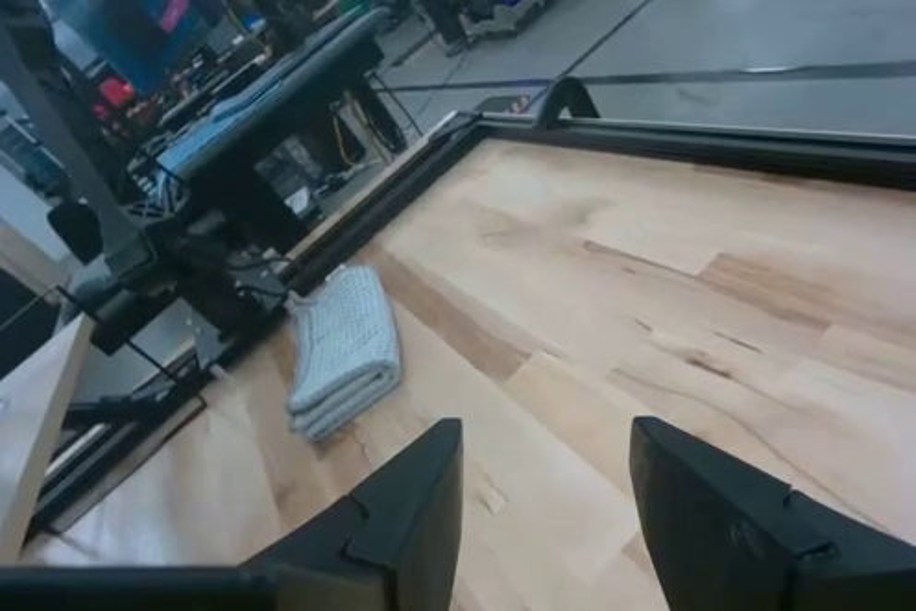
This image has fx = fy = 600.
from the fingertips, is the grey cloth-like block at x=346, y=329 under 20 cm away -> No.
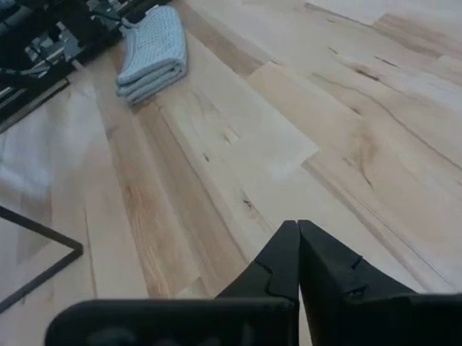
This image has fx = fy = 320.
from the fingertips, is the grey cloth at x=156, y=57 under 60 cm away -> Yes.
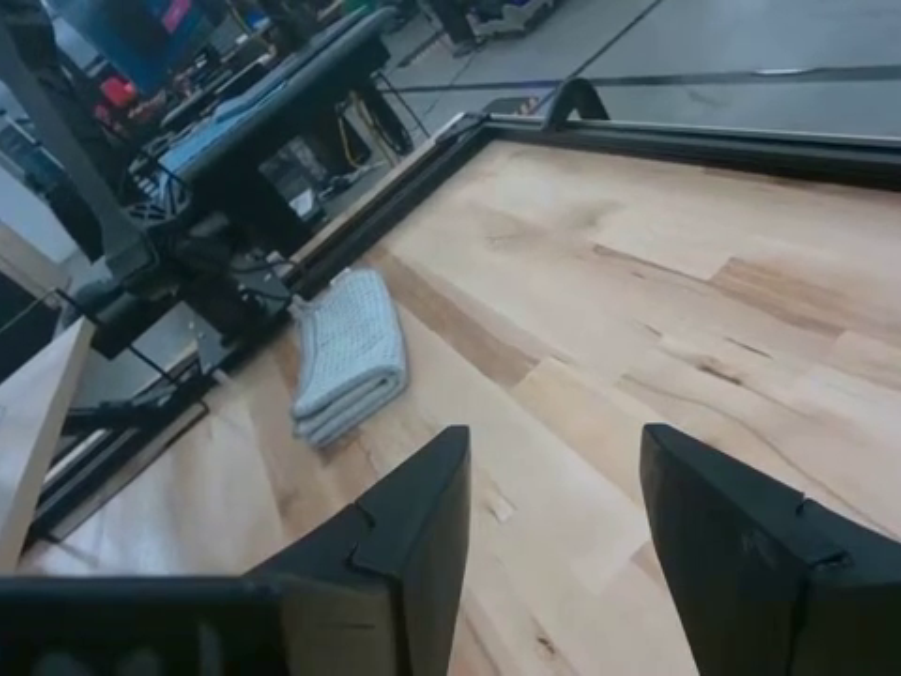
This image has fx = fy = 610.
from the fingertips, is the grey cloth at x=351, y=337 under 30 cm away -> No.
